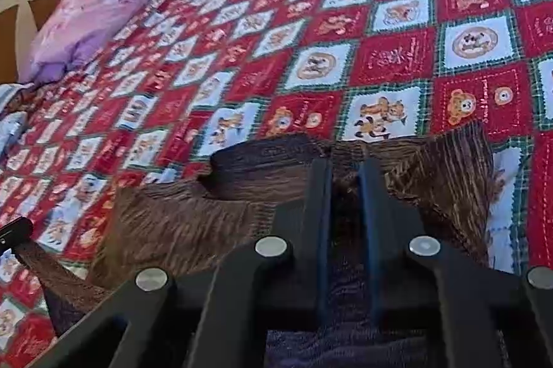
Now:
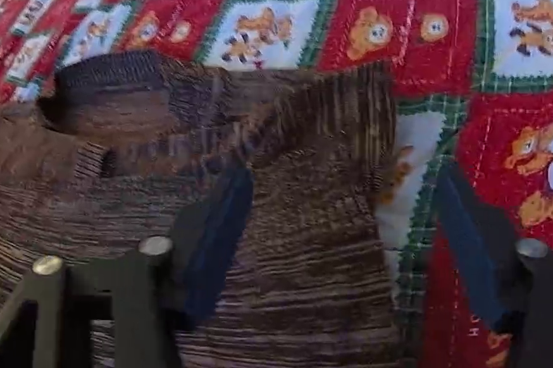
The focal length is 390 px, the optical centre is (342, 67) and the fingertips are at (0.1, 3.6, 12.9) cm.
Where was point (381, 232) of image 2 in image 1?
[494, 221]
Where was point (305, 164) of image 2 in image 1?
[441, 188]
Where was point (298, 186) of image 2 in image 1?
[440, 200]
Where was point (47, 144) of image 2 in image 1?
[214, 210]
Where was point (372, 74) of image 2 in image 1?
[474, 128]
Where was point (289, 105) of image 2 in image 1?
[426, 153]
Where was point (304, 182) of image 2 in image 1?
[444, 197]
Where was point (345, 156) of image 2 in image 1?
[466, 178]
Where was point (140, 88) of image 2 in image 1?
[291, 163]
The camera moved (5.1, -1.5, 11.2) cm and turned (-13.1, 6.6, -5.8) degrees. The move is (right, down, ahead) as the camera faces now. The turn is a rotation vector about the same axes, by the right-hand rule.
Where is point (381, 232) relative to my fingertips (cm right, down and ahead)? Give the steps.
Same point in image 1: (494, 221)
Lens distortion: too large to triangulate
Depth: about 15.8 cm
Right of the camera: about 1.7 cm
Down from the camera: about 7.2 cm
Offset = (right, down, depth) - fingertips = (1.7, 7.2, 15.8) - (0.1, 3.6, 12.9) = (1.6, 3.6, 2.9) cm
Between the fingers? no
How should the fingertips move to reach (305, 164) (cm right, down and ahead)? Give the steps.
Same point in image 1: (441, 188)
Lens distortion: too large to triangulate
Depth: about 16.9 cm
Right of the camera = (x - centre x) * depth / focal length = (305 - 342) * 16.9 / 390 = -1.6 cm
Down from the camera = (y - centre y) * depth / focal length = (164 - 67) * 16.9 / 390 = 4.2 cm
Offset = (right, down, depth) - fingertips = (-1.6, 4.2, 16.9) - (0.1, 3.6, 12.9) = (-1.7, 0.6, 4.0) cm
Between the fingers? no
